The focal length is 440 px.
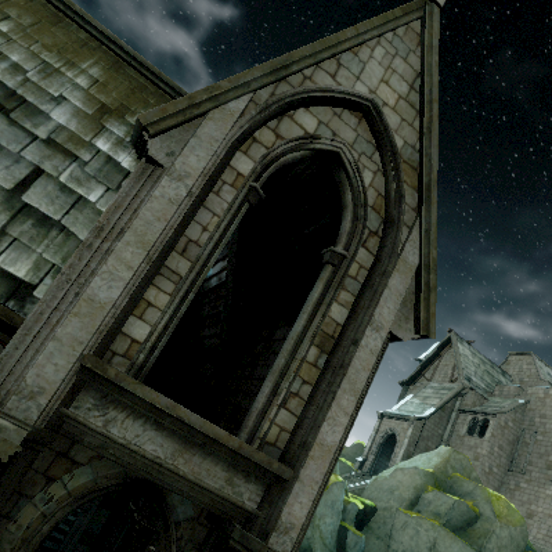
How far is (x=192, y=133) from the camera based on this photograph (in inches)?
244

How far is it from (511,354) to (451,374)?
10.4 metres

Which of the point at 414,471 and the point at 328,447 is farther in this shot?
the point at 414,471

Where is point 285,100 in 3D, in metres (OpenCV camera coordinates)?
(0.13, -2.68, 7.05)

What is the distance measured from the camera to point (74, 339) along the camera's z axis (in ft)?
16.5

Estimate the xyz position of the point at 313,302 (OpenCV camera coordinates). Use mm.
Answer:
(567, 423, 6953)

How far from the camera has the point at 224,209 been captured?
6395 millimetres

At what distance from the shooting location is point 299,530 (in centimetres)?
577

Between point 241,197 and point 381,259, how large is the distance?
2.51 metres

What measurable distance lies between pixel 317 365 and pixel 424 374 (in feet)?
138

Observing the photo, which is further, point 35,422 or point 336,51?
point 336,51

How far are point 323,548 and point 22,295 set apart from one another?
66.8 feet

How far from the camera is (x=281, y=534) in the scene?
5650mm

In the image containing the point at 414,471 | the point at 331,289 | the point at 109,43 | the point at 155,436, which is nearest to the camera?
the point at 155,436

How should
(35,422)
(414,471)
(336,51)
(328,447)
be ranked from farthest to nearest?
(414,471) → (336,51) → (328,447) → (35,422)

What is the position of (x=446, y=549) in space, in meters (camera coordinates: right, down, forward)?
(8.45, 13.68, 21.77)

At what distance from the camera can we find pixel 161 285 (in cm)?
580

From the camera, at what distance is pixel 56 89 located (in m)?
8.17

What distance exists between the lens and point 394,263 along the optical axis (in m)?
7.29

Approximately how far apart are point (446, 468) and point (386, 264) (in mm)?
24298

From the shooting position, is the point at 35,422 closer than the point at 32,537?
Yes

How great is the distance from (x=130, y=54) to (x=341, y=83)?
5017mm

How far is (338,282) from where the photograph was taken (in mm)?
7035
